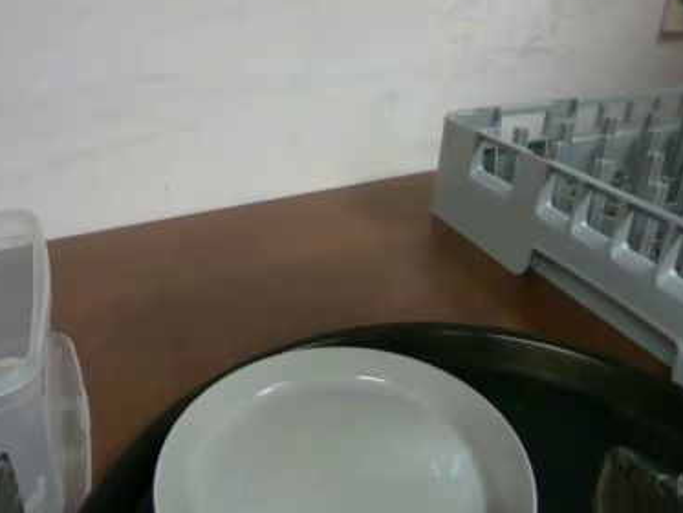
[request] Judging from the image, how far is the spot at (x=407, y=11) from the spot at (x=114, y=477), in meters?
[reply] 0.558
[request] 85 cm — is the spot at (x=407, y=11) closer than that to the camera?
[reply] yes
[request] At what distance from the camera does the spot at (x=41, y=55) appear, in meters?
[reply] 0.519
